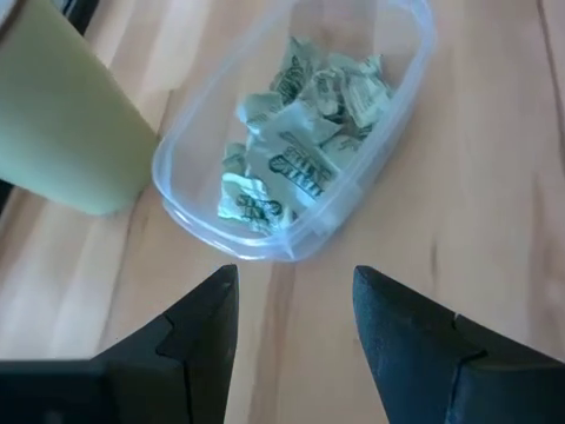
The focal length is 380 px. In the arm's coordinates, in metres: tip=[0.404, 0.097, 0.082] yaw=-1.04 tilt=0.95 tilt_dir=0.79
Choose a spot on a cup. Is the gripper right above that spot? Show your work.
Cup: pixel (4, 94)
Spot straight below the gripper: (342, 340)
Offset right in the picture ≈ -0.112 m
Offset up in the picture ≈ 0.086 m
Picture right, in the arm's axes = (cos(yaw), sin(yaw)) = (cos(-1.04), sin(-1.04)) = (0.506, -0.862)
Picture up, in the arm's axes = (-sin(yaw), cos(yaw)) = (0.862, 0.506)
Move = offset right × picture right + offset up × picture up = -0.112 × (0.506, -0.862) + 0.086 × (0.862, 0.506) = (0.017, 0.140) m
New position = tip + move = (0.404, 0.097) + (0.017, 0.140) = (0.421, 0.237) m
Length of the move = √(0.017² + 0.140²) = 0.141 m
Lined up (within 0.02 m)? 0.141 ≥ 0.02, so no
